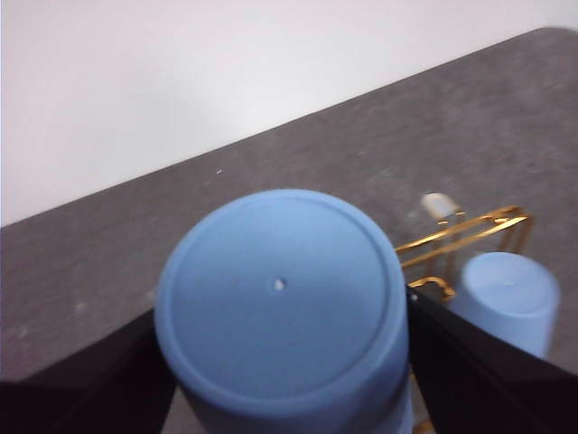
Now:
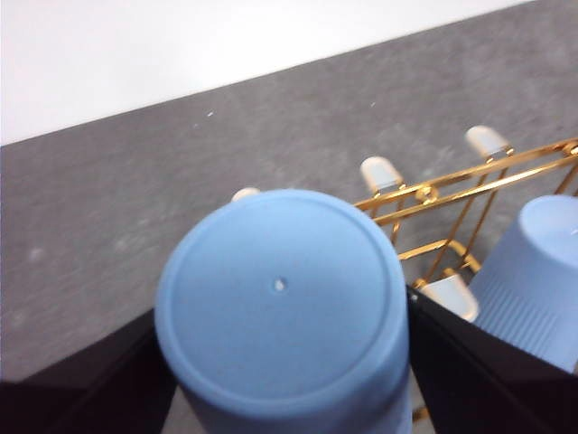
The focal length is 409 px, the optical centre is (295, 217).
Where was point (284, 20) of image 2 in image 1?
[279, 86]
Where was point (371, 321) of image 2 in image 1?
moved
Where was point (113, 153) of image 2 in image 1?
[138, 213]
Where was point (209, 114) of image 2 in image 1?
[218, 171]
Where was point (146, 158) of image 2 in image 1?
[167, 216]
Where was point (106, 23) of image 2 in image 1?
[127, 106]
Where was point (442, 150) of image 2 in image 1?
[424, 192]
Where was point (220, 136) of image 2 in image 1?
[229, 191]
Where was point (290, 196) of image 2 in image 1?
moved
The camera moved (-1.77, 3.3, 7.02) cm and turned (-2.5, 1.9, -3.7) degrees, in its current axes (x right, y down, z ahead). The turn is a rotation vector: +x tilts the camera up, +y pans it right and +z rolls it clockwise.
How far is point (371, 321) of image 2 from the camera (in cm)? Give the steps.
Same point in image 1: it moved, so can't triangulate
Estimated depth ≈ 8.8 cm
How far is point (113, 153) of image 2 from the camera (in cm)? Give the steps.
Same point in image 1: (138, 213)
Lens distortion: small
Corrected for the turn = (138, 213) rotated by (2.5, -1.9, 3.7) degrees = (123, 184)
Parallax in y = 184 - 153 = 31 px
Pixels from centre = 184 - 217 = -33 px
Depth = (focal length * move down - pixels from centre * move ahead) / parallax = (409 * 3.3 - (-33) * 7.02) / 31 = (1349.7 - (-231.66)) / 31 = 1581.36 / 31 = 51.0 cm
